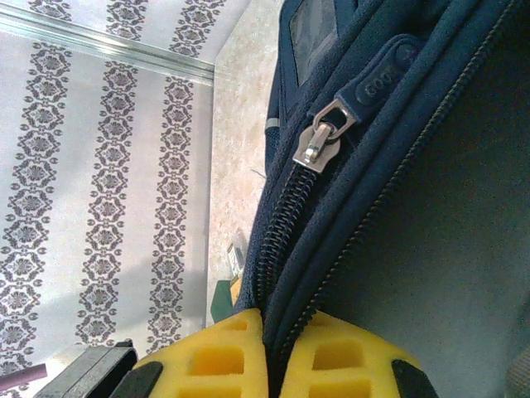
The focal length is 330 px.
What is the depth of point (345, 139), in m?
0.08
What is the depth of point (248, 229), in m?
0.52
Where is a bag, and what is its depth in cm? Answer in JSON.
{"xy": [382, 80], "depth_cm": 7.8}
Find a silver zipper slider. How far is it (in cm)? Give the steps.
Position in the image: (319, 144)
Edge pixels: (302, 165), (346, 109)
Apparent size = √((346 - 302)² + (165 - 109)²) = 71 px
Real size ≈ 1.7 cm
Depth = focal length × real size / apparent size = 330 × 1.7 / 71 = 7.9 cm
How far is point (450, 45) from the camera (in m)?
0.07
